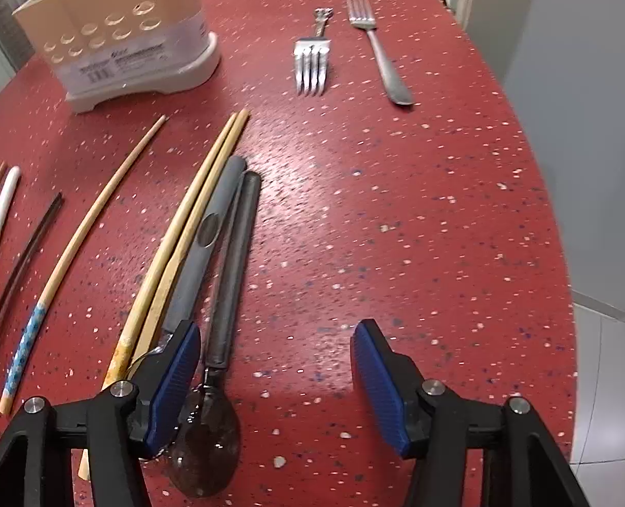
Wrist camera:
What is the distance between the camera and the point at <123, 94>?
21.6 centimetres

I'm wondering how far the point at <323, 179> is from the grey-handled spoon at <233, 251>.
6.5 centimetres

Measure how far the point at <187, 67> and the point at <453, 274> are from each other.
23.5 centimetres

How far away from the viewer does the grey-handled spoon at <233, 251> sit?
15.1 centimetres

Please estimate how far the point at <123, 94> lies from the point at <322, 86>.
17.3 centimetres

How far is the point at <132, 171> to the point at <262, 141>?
9.0 centimetres

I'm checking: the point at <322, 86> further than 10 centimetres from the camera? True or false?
true

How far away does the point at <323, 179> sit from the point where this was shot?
17.4 centimetres

